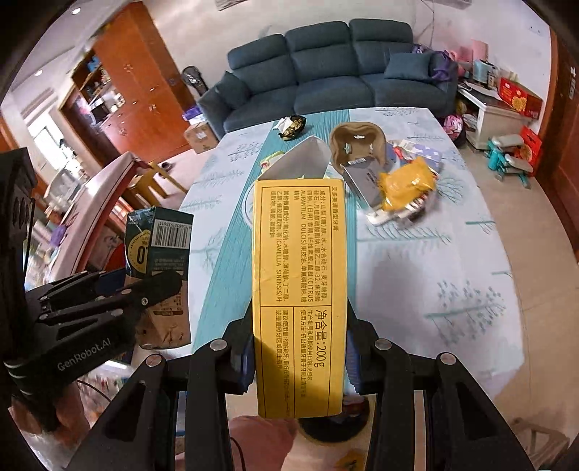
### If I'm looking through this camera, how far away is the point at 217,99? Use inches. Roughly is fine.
68 inches

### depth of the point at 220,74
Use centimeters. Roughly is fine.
215 centimeters

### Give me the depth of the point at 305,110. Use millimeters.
1660 millimeters

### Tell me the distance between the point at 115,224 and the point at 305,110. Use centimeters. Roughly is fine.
212 centimeters

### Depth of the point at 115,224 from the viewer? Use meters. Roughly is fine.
1.66 meters

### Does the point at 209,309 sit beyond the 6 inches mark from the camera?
Yes

